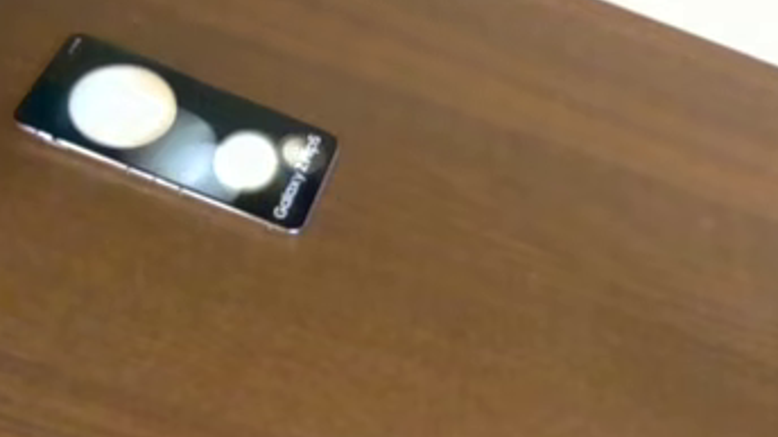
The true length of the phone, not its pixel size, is 0.17 meters.
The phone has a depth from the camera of 0.40 meters.
